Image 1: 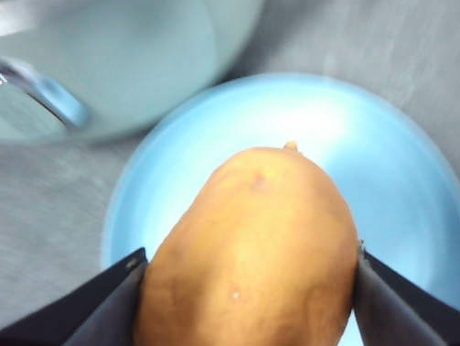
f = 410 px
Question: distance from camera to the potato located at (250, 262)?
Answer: ~9.2 cm

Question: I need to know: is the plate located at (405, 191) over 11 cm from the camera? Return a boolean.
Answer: true

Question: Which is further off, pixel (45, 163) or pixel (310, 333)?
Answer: pixel (45, 163)

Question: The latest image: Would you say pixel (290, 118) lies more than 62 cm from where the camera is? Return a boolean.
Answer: false

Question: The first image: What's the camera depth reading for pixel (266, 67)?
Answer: ~28.4 cm

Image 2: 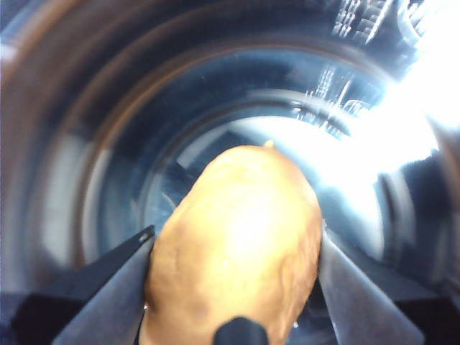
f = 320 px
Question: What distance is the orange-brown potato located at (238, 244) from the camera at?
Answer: ~9.4 cm

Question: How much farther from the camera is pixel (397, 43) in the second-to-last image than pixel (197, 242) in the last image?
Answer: 18.2 cm

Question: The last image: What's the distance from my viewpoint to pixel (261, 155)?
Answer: ~11.9 cm

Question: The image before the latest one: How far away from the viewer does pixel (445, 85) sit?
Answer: ~26.5 cm

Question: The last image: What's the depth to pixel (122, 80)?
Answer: ~14.8 cm

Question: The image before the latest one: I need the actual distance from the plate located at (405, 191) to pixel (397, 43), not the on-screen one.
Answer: ~10.5 cm

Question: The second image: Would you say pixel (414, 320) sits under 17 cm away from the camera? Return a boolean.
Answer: true

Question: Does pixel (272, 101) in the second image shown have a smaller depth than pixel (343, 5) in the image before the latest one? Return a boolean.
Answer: true

